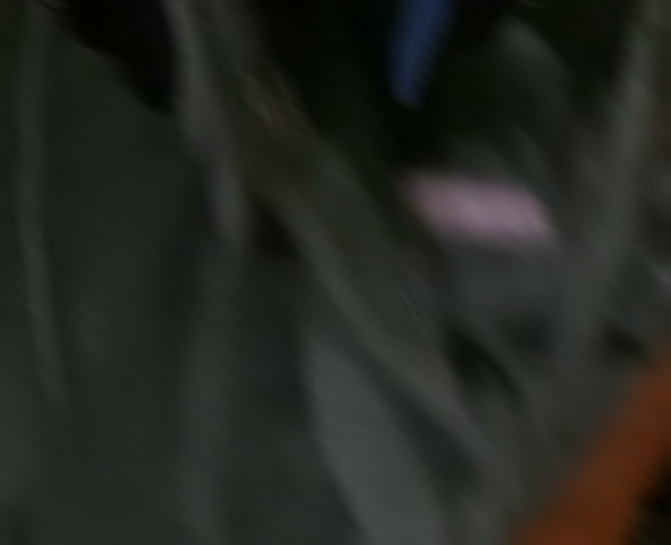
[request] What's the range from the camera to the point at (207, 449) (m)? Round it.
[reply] 0.21
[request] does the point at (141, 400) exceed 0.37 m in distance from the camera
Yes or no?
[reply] No
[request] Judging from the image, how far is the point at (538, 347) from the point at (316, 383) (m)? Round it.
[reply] 0.12
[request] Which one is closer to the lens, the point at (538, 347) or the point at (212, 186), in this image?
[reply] point at (212, 186)
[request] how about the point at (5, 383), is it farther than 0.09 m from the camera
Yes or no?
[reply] Yes
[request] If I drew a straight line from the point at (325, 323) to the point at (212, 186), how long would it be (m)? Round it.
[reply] 0.07
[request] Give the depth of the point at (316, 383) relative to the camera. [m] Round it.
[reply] 0.22
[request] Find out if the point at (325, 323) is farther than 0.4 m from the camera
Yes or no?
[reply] No
